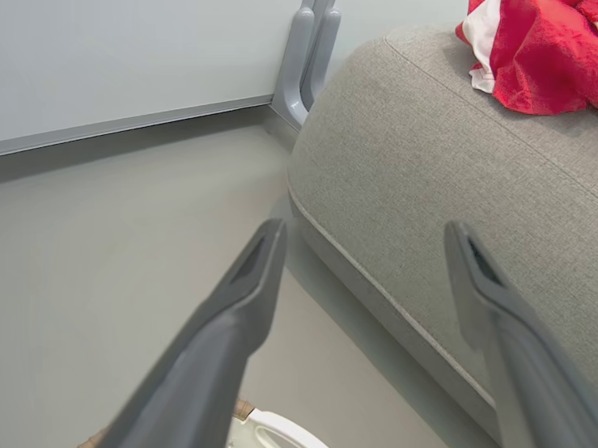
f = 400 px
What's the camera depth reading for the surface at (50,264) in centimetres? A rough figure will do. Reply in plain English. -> It's 47cm away.
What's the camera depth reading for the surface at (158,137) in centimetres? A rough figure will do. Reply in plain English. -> It's 66cm away.
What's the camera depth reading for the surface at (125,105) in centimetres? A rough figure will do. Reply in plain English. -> It's 54cm away.
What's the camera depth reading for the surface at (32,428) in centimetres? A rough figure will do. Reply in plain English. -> It's 37cm away.
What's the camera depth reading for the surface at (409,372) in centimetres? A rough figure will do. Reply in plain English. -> It's 50cm away.
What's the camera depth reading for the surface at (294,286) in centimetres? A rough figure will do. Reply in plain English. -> It's 54cm away.
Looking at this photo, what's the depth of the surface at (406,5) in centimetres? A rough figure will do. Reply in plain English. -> 76cm or so.
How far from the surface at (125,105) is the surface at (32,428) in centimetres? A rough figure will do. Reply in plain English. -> I'd say 37cm.
